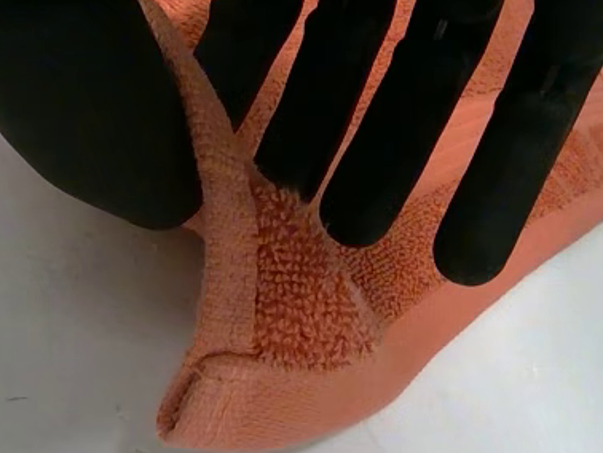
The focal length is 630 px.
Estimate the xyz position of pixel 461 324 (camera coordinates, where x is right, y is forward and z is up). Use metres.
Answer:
(0.050, 0.197, -0.031)

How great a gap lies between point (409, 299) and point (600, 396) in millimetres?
102

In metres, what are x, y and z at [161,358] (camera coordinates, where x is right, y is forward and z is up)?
(-0.030, 0.133, -0.028)

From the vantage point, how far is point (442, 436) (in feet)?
0.562

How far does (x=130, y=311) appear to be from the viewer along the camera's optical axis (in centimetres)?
13.3

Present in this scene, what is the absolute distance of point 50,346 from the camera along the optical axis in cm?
12.0

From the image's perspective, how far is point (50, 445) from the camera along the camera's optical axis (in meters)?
0.111

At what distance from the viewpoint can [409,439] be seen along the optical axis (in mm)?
163

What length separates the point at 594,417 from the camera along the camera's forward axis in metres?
0.219

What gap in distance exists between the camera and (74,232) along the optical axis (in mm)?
135

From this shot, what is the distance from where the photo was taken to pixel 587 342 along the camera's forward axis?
0.790 ft

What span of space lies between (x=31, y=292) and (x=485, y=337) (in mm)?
141

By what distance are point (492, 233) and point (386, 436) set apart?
67 mm

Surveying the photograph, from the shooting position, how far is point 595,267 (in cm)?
27.5

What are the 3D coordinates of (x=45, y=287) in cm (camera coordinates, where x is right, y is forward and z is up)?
(-5.2, 12.5, -1.2)
